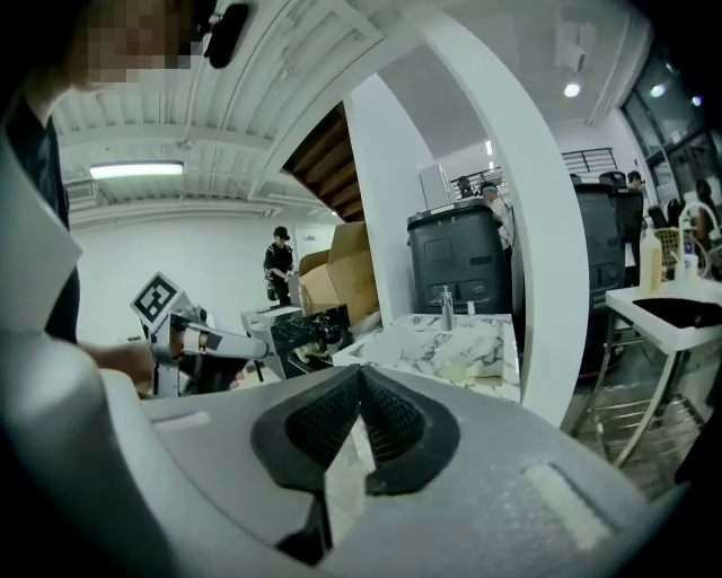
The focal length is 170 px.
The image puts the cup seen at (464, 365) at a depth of 53 cm.
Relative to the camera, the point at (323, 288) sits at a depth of 120 cm.
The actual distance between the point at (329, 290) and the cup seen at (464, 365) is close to 88 cm.
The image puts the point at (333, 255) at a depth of 105 cm.
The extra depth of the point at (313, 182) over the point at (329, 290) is 111 cm.
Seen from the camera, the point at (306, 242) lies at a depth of 368 cm.
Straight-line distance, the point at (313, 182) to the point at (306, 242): 162 cm.
